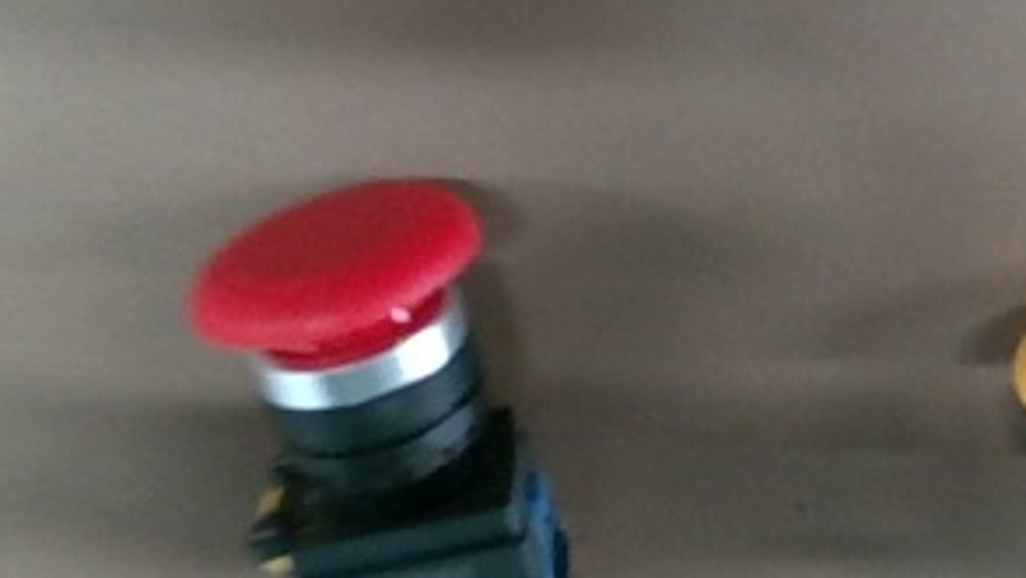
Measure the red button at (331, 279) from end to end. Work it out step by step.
Real size ≈ 3.9 cm
Opposite edges: (194, 325), (477, 231)
Size in the image = √((477 − 194)² + (325 − 231)²) = 298 px
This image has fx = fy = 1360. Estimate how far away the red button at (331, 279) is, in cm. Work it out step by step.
Distance = focal length × real size ÷ size in the image = 1360 × 3.9 ÷ 298 = 17.8 cm
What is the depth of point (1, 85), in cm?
19.1
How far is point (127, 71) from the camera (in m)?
0.191
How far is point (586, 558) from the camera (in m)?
0.214
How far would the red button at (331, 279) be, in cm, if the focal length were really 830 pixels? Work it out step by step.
Distance = focal length × real size ÷ size in the image = 830 × 3.9 ÷ 298 = 10.9 cm
